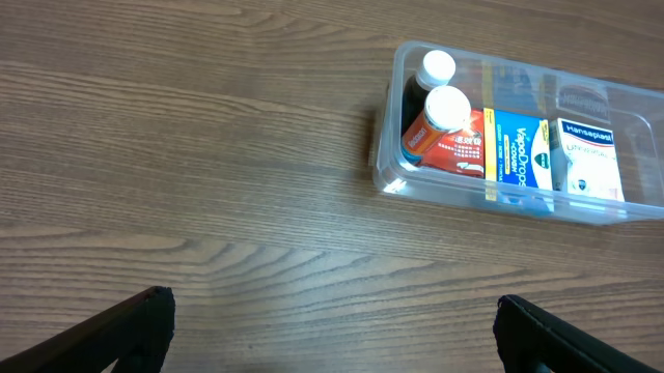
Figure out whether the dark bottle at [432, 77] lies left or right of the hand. I'm going with right.
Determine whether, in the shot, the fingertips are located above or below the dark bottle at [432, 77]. In the shot, the fingertips are below the dark bottle at [432, 77].
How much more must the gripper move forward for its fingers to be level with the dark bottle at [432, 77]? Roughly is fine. About 23 cm along the axis.
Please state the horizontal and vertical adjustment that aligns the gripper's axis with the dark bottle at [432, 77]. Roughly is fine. It's 8 cm right and 3 cm up.
